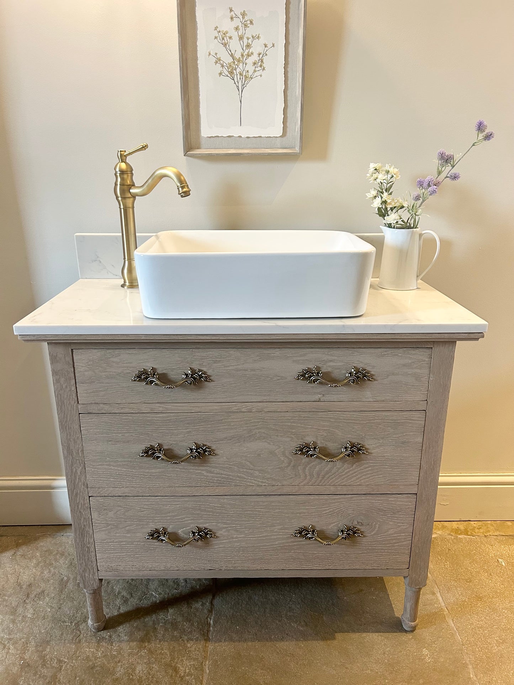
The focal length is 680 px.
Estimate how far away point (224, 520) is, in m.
1.44
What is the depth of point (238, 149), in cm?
158.8
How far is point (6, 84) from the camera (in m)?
1.55
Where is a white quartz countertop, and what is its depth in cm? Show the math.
Position in the image: (131, 320)
Opposite edges: (21, 320), (484, 323)
Size in pixels = sqrt((484 - 21)^2 + (323 - 320)^2) = 463 px
Actual size ≈ 89.1 cm
Depth = focal length * actual size / size in pixels = 680 * 89.1 / 463 = 130.9 cm
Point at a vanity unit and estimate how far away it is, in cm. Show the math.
Position in the image: (251, 437)
Opposite edges: (62, 433), (439, 440)
Size in pixels = sqrt((439 - 62)^2 + (440 - 433)^2) = 377 px
Actual size ≈ 76.4 cm
Depth = focal length * actual size / size in pixels = 680 * 76.4 / 377 = 137.8 cm
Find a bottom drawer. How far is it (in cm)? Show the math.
Position in the image: (252, 533)
Opposite edges: (95, 535), (411, 530)
Size in pixels = sqrt((411 - 95)^2 + (535 - 530)^2) = 316 px
Actual size ≈ 66.8 cm
Depth = focal length * actual size / size in pixels = 680 * 66.8 / 316 = 143.7 cm
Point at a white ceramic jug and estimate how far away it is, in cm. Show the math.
Position in the image: (403, 257)
Opposite edges: (393, 290), (412, 228)
Size in pixels = sqrt((412 - 393)^2 + (290 - 228)^2) = 65 px
Actual size ≈ 14.3 cm
Depth = focal length * actual size / size in pixels = 680 * 14.3 / 65 = 149.6 cm
